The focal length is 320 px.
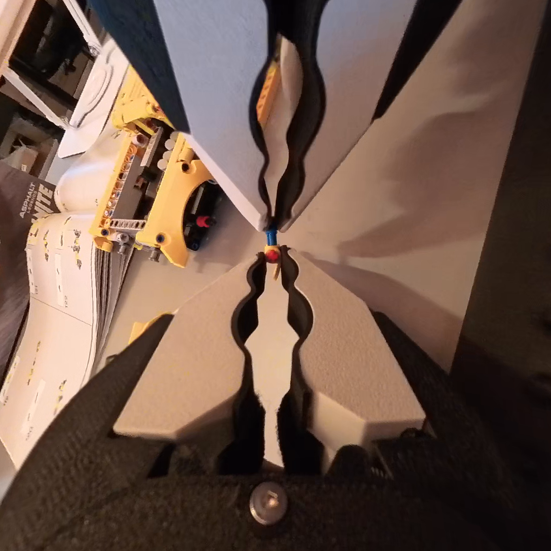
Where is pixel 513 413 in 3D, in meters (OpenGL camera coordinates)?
(0.071, -0.041, -0.094)

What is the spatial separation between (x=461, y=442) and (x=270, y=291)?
0.136 metres

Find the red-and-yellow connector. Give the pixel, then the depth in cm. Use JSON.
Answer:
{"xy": [272, 256], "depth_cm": 14.2}

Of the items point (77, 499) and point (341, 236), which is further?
point (341, 236)

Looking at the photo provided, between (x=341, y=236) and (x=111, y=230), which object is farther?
(x=111, y=230)

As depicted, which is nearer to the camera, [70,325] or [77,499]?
[77,499]

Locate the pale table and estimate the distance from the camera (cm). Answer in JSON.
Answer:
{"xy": [370, 227], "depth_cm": 16.3}

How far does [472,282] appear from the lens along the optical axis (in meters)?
0.127

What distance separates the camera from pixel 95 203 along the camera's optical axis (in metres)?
0.337

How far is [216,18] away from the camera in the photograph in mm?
74

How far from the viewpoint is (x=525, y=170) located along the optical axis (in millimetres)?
113

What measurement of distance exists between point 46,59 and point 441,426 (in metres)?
2.709

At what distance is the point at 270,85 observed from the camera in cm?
23.7

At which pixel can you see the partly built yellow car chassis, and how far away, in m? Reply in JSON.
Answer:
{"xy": [161, 206], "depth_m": 0.196}

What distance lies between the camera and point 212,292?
0.103m

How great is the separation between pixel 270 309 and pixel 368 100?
11.8cm

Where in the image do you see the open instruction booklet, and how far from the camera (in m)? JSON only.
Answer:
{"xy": [62, 296], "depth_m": 0.325}

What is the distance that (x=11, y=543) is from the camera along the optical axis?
4.8cm

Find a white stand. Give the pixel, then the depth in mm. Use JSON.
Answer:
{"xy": [72, 9], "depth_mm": 459}

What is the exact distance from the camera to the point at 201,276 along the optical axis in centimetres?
23.2

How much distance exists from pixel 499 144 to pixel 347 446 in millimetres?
144

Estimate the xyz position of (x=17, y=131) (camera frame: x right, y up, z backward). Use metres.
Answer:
(-2.420, 1.351, -3.041)
